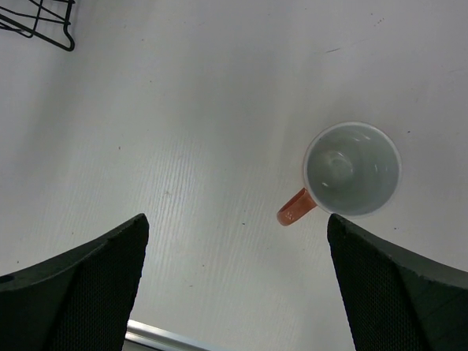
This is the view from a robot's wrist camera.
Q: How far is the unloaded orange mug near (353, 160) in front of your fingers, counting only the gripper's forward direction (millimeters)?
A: 156mm
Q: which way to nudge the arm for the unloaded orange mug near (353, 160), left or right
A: Right
